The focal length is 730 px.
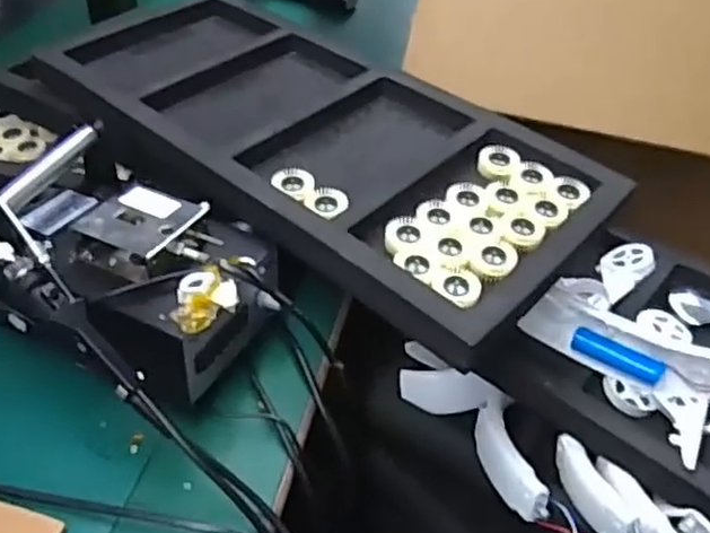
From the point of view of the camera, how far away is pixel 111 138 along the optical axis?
2.065ft

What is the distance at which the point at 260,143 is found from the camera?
1.872ft

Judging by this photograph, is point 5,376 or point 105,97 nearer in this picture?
point 5,376

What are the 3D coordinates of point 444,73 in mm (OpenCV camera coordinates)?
(106, -229, 855)

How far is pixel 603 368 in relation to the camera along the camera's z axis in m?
0.566

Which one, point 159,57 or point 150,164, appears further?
point 159,57

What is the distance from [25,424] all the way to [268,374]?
160 mm

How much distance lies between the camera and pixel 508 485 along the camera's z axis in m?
0.543

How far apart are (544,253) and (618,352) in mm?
119

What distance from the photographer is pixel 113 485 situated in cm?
45.5

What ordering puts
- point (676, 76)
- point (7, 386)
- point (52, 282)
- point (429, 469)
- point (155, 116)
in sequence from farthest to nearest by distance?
point (676, 76) → point (429, 469) → point (155, 116) → point (7, 386) → point (52, 282)

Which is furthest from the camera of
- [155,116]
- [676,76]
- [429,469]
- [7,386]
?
[676,76]

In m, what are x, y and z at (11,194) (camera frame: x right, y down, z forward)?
(-0.225, -0.047, 0.476)

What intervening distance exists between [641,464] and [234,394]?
0.295m

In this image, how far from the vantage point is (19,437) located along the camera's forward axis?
480 millimetres

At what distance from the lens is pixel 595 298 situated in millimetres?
635

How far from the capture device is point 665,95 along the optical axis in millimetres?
831

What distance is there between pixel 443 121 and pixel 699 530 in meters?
0.359

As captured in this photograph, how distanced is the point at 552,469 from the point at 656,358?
11.8 cm

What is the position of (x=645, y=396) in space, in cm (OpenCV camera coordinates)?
(22.2, 9.9, 56.9)

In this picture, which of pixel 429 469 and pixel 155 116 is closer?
pixel 155 116

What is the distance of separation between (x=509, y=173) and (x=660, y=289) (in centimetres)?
18.1

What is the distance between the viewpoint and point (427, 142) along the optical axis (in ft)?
1.944
